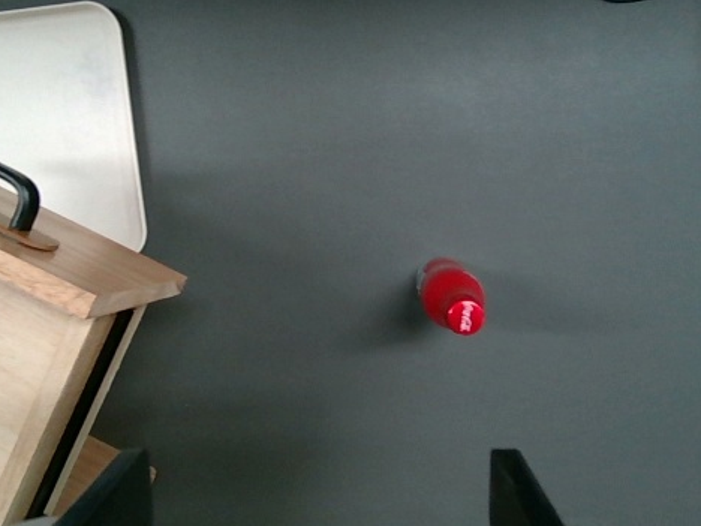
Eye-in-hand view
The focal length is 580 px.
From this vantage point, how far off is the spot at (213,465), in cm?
approx. 64 cm
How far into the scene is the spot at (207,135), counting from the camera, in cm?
approx. 60 cm
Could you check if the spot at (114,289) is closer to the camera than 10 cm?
no
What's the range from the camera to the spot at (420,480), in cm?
approx. 64 cm
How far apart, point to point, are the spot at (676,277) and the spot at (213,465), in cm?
approx. 54 cm
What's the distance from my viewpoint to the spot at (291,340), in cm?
approx. 62 cm
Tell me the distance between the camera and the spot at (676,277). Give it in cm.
approx. 60 cm
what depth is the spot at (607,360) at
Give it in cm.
approx. 61 cm
